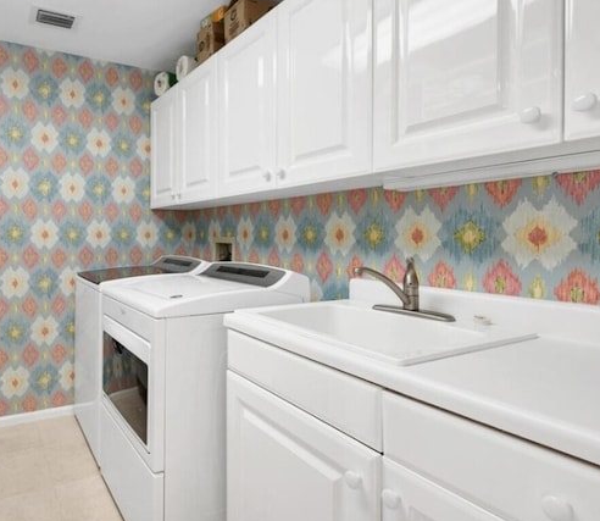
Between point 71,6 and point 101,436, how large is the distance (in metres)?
2.12

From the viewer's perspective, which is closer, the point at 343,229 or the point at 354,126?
the point at 354,126

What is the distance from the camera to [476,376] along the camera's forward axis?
3.11 feet

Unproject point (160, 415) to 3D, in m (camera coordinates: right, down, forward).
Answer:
(-0.49, 0.54, 1.68)

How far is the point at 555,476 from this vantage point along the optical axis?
71 centimetres

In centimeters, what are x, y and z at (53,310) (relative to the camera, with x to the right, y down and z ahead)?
(-157, 32, 305)

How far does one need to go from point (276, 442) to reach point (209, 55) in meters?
1.90

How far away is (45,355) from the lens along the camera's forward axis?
304 cm

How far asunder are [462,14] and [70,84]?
2.71m

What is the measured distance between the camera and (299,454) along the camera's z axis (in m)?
1.28

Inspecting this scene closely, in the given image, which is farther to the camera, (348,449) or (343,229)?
(343,229)

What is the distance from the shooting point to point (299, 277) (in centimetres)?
205

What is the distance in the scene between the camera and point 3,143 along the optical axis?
9.34 ft

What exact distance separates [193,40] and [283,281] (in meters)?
1.67

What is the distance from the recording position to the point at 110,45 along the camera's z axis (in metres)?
2.82

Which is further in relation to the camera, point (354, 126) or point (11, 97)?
point (11, 97)

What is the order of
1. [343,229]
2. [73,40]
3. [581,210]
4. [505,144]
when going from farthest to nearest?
[73,40] → [343,229] → [581,210] → [505,144]

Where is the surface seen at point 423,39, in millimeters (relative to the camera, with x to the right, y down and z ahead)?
(321, -574, 1220)

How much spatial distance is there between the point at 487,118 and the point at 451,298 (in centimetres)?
65

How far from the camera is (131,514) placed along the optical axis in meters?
1.90

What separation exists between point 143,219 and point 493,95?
2.73 meters

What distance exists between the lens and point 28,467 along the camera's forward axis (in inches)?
96.7

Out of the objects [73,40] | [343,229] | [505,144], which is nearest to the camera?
[505,144]
